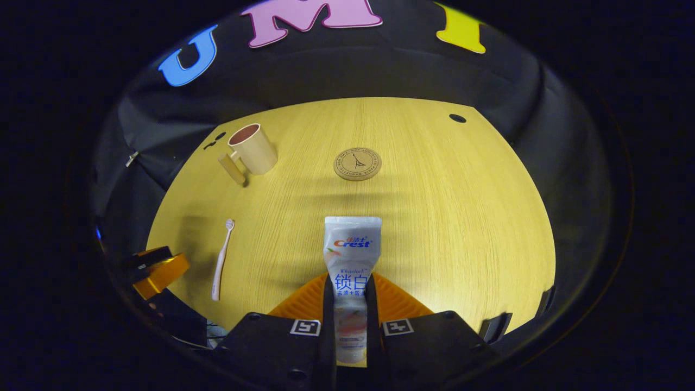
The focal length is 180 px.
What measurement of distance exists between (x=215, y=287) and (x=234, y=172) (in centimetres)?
25.7

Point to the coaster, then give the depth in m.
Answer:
(357, 164), 0.331 m

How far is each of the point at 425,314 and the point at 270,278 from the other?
9.29 inches

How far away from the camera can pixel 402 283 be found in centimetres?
20.4

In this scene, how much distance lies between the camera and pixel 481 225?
0.749ft

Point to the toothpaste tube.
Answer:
(352,254)

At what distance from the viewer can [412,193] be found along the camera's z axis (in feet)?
0.930

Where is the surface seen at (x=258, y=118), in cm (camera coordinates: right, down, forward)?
(-33.9, -35.3, 53.1)

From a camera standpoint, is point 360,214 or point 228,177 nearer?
point 360,214

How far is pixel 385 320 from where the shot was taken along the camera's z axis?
0.226 ft

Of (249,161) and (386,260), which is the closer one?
(386,260)

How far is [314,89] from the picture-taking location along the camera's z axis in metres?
0.471

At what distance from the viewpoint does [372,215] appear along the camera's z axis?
27.0 cm

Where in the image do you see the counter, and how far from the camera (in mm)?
(461, 216), 244 mm

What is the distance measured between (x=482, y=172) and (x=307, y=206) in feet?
1.203

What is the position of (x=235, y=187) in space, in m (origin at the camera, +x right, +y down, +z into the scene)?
(-0.260, -0.033, 0.344)

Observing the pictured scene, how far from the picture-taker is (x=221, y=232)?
28.1 centimetres

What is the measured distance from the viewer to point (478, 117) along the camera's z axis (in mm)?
408

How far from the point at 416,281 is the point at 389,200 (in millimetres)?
150

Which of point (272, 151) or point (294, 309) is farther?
point (272, 151)
